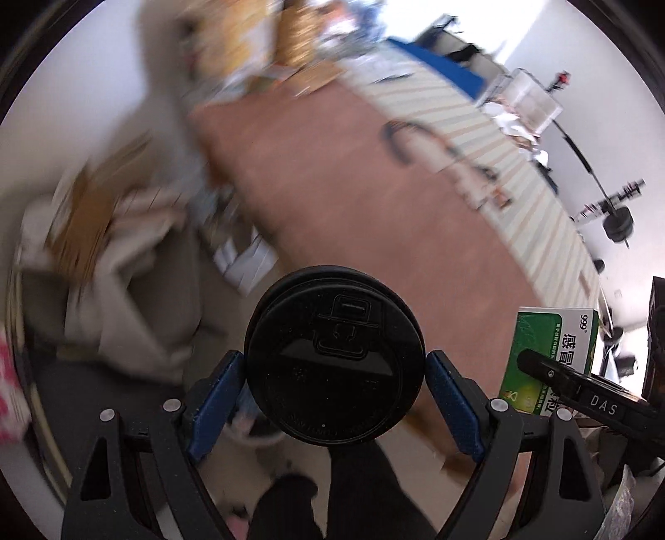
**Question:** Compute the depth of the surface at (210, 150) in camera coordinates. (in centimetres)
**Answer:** 34.7 centimetres

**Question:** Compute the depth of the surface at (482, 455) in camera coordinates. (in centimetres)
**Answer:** 5.7 centimetres

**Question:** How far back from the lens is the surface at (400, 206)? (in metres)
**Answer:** 0.368 metres

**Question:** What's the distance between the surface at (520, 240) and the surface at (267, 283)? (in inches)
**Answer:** 34.9 inches

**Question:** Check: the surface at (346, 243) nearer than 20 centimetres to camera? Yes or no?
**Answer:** no

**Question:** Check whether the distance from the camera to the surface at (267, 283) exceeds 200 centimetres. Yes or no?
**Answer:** no

